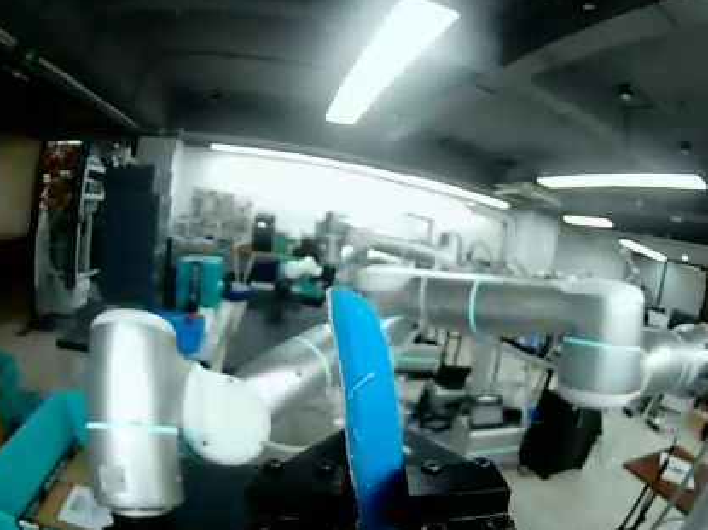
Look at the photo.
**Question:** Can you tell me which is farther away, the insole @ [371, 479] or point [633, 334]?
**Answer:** Point [633, 334]

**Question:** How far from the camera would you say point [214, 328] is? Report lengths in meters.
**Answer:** 1.729 m

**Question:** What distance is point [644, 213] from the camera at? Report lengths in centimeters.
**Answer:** 440.1 cm

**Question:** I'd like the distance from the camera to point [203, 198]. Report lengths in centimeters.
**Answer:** 585.0 cm

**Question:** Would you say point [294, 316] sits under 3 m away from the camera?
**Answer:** Yes

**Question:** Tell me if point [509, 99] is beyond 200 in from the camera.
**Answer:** No

